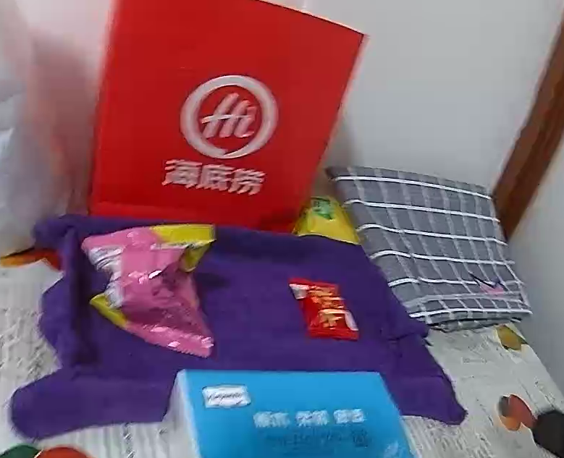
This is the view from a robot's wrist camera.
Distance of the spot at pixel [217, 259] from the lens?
It's about 459 mm away.
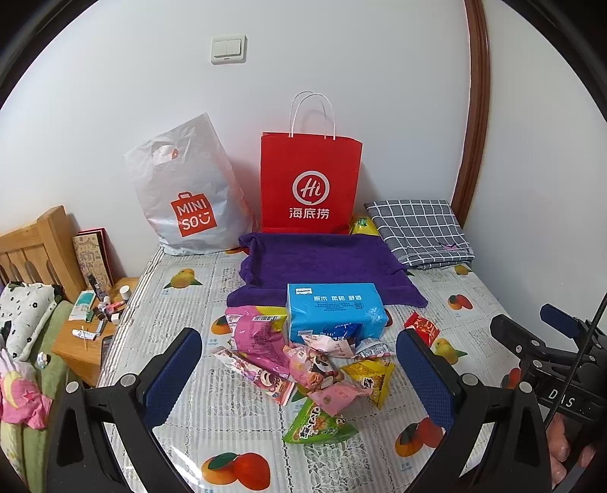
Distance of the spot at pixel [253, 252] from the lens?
It's about 500 mm away.
